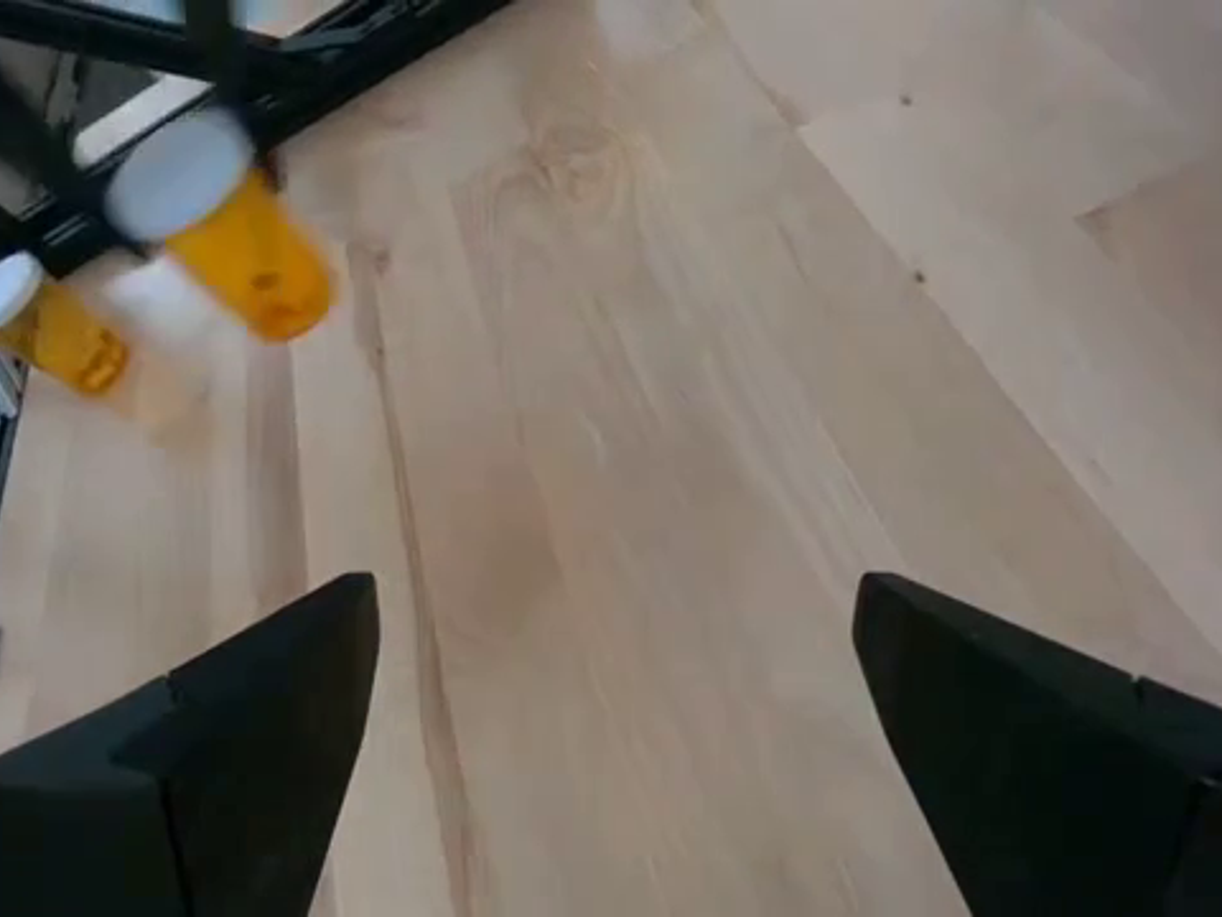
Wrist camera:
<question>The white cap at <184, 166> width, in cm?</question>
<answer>The white cap at <184, 166>: about 4.8 cm.</answer>
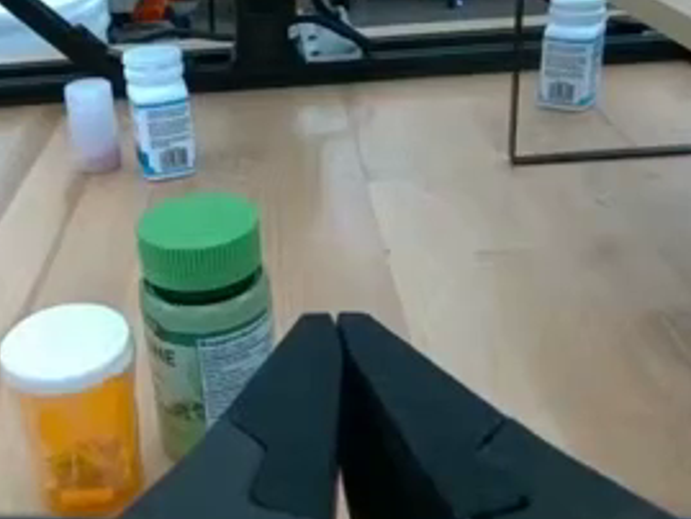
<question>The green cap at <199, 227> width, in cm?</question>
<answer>The green cap at <199, 227>: about 3.8 cm.</answer>
